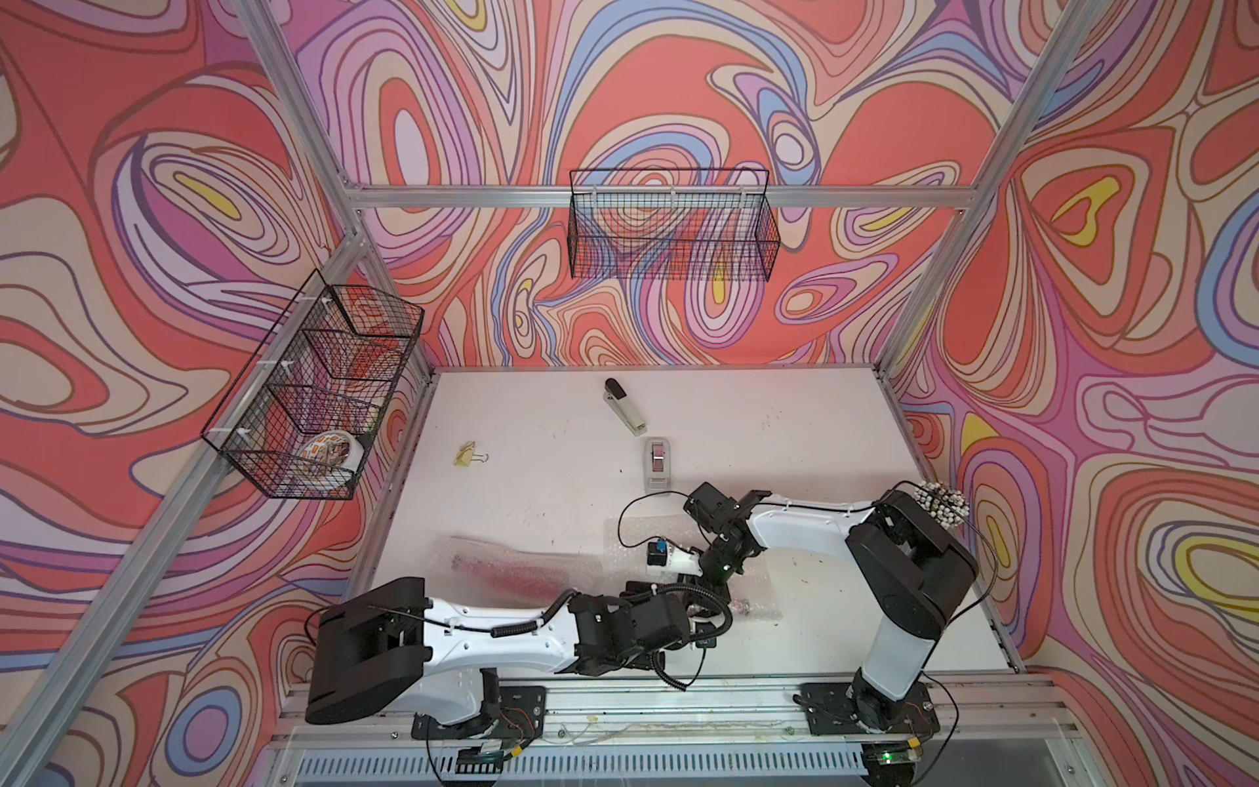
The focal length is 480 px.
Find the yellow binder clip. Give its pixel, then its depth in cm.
(466, 454), 104.0 cm
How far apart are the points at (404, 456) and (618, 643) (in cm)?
73.0
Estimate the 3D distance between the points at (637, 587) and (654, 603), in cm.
15.8
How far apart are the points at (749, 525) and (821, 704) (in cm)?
33.4
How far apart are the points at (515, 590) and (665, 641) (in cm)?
32.7
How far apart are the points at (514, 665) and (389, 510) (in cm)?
62.8
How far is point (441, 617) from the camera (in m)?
0.459
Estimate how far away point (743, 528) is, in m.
0.672
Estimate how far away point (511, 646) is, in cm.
49.1
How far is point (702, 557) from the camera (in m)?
0.801
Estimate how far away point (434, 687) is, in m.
0.535
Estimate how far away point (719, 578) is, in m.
0.773
